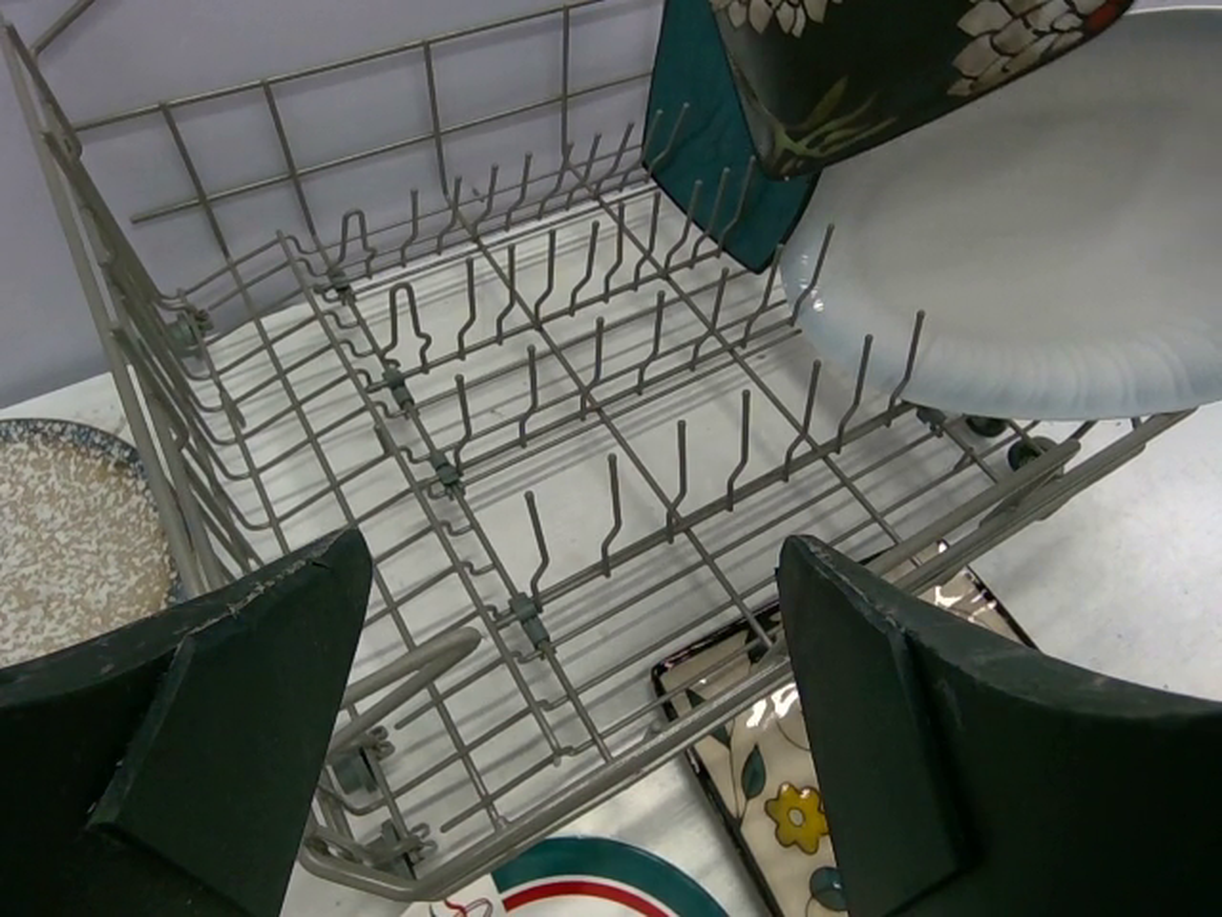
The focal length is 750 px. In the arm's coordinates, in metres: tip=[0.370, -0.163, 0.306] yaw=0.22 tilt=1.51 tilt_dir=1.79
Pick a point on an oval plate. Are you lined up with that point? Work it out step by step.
Oval plate: at (1045, 218)
Going straight down, the gripper lands at: (557, 827)
Error right in the picture ≈ 0.250 m
Error up in the picture ≈ 0.269 m
Picture right, in the arm's axes = (cos(yaw), sin(yaw)) = (cos(0.22), sin(0.22)) = (0.976, 0.218)
Picture up, in the arm's axes = (-sin(yaw), cos(yaw)) = (-0.218, 0.976)
Move = error right × picture right + error up × picture up = 0.250 × (0.976, 0.218) + 0.269 × (-0.218, 0.976) = (0.185, 0.317) m
New position = tip + move = (0.370, -0.163) + (0.185, 0.317) = (0.555, 0.154) m
Length of the move = √(0.185² + 0.317²) = 0.367 m
Lined up (within 0.02 m)? 0.367 ≥ 0.02, so no
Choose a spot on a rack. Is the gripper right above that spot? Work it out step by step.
Rack: at (575, 421)
Going straight down, the gripper lands at: (557, 827)
Error right in the picture ≈ 0.003 m
Error up in the picture ≈ 0.255 m
Picture right, in the arm's axes = (cos(yaw), sin(yaw)) = (cos(0.22), sin(0.22)) = (0.976, 0.218)
Picture up, in the arm's axes = (-sin(yaw), cos(yaw)) = (-0.218, 0.976)
Move = error right × picture right + error up × picture up = 0.003 × (0.976, 0.218) + 0.255 × (-0.218, 0.976) = (-0.053, 0.250) m
New position = tip + move = (0.370, -0.163) + (-0.053, 0.250) = (0.317, 0.087) m
Length of the move = √((-0.053)² + 0.250²) = 0.256 m
Lined up (within 0.02 m)? 0.256 ≥ 0.02, so no
